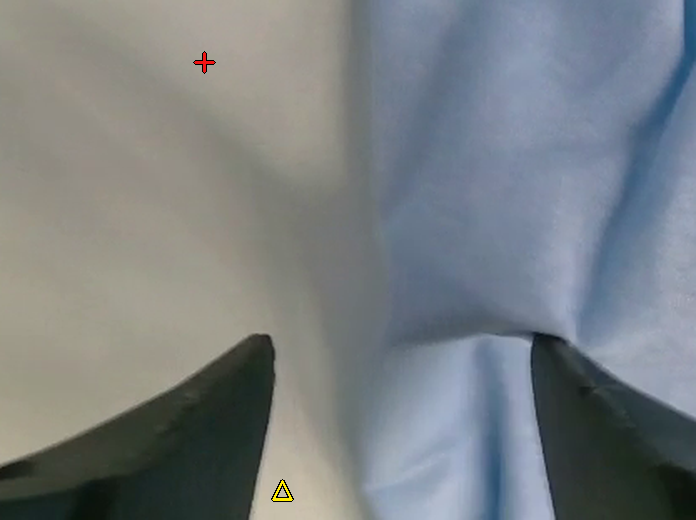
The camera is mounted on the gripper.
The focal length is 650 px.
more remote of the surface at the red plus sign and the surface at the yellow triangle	the surface at the yellow triangle
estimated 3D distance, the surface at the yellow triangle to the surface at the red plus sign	133 millimeters
